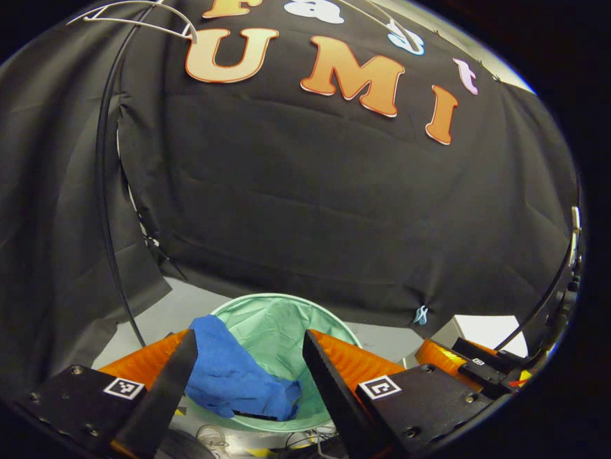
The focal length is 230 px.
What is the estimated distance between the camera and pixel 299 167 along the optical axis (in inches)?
28.87

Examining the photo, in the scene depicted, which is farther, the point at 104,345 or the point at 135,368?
the point at 104,345

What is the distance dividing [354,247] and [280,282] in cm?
40.1

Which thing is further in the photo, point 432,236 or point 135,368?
point 432,236

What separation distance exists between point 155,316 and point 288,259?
687mm

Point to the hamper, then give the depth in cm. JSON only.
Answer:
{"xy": [287, 324], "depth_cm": 57.3}

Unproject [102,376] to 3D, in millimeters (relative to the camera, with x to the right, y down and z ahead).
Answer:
(-79, 72, 42)

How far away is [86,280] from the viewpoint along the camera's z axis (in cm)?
50.9

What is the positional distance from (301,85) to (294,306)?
74.1 cm

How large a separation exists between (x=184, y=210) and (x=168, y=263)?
1.248 feet

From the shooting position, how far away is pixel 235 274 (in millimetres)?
1015

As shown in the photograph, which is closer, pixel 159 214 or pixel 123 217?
pixel 123 217

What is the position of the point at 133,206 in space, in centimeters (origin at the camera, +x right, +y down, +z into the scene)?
(-69.2, -11.7, 70.7)

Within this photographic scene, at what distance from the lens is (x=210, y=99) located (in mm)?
567

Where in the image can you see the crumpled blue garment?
[232, 377]

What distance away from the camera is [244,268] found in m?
0.99

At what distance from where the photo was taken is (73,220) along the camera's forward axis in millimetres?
435

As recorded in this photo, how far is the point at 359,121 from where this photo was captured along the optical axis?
63.7 cm

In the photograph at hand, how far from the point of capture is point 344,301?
1.11 meters
